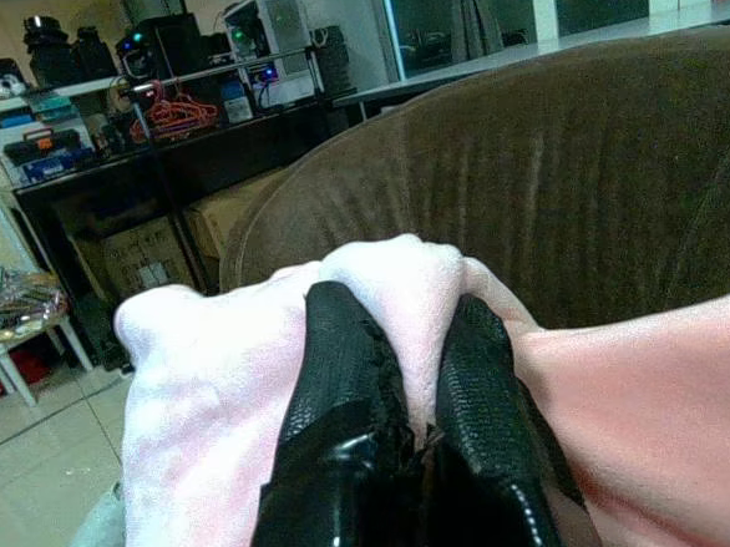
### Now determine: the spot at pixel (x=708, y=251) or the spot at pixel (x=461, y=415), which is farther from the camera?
That's the spot at pixel (x=708, y=251).

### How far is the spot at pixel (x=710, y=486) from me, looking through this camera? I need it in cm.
Its depth is about 7 centimetres.

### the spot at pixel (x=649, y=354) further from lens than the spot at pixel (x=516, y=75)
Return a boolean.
False

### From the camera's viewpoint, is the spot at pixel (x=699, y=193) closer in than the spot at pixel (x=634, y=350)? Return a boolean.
False

